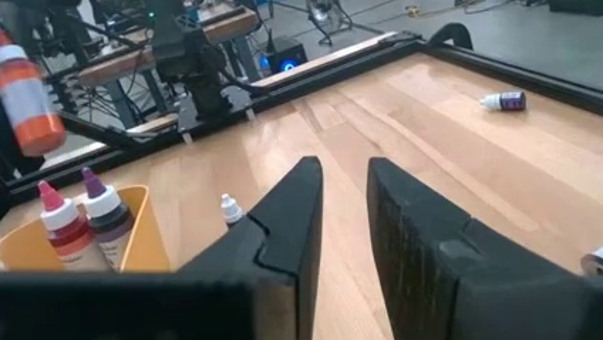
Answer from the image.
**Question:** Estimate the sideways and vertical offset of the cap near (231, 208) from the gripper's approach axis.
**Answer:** left 3.2 inches, down 7.3 inches

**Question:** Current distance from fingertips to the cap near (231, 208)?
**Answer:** 13.5 inches

